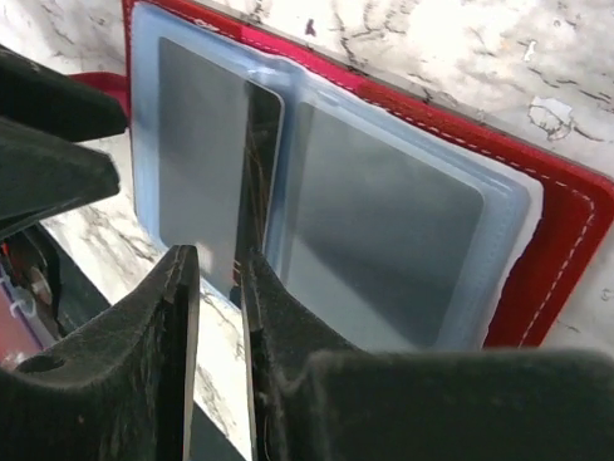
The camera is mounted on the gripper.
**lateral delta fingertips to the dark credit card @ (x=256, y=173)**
right by 1.1 cm

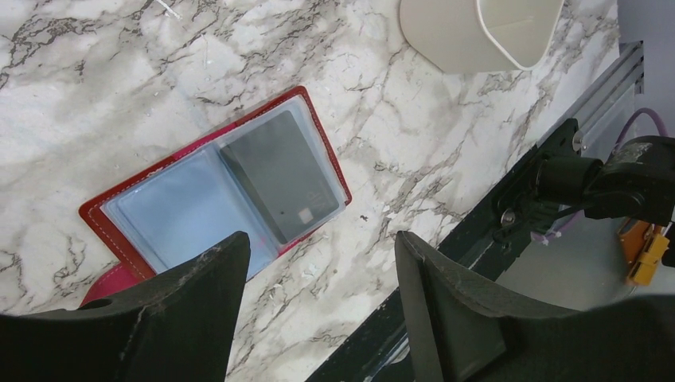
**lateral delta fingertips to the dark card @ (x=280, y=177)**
left by 3.4 cm

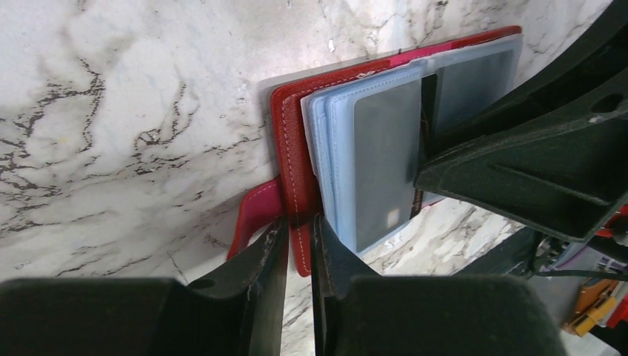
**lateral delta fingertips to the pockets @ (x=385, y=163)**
right by 4.1 cm

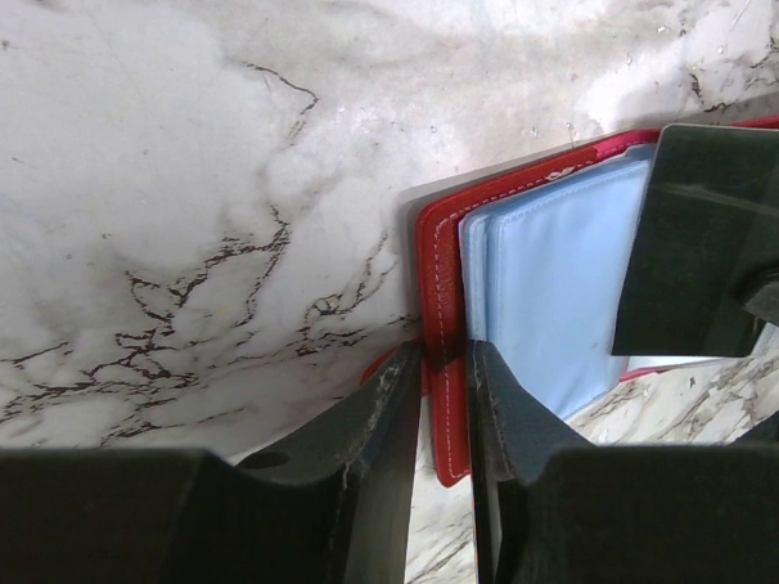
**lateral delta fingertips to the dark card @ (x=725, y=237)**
right by 8.5 cm

